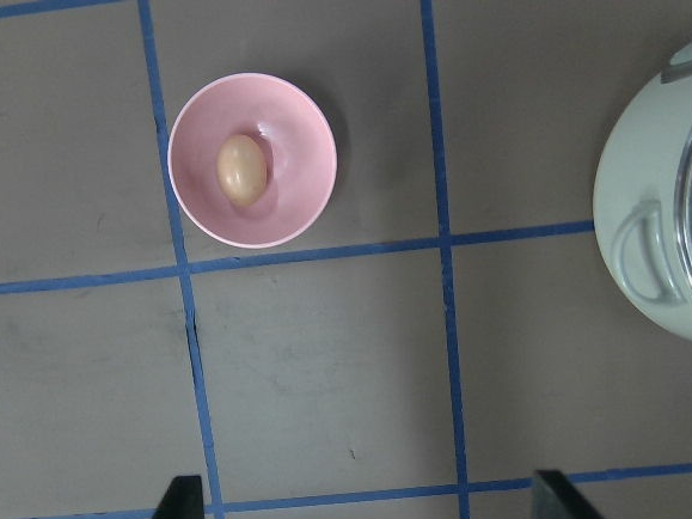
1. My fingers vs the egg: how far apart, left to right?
left by 0.078 metres
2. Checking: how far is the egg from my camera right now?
0.466 metres
